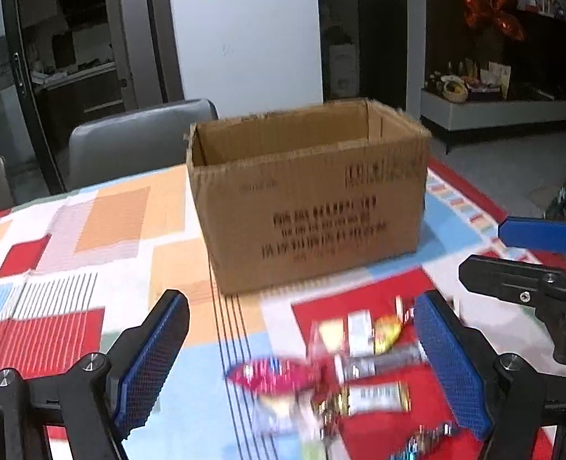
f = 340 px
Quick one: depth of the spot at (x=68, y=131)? Approx. 2.856 metres.
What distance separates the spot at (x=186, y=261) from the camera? Approx. 0.416 metres.
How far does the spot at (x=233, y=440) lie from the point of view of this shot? Approx. 0.233 metres.
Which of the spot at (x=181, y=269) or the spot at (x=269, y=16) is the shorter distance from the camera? The spot at (x=181, y=269).
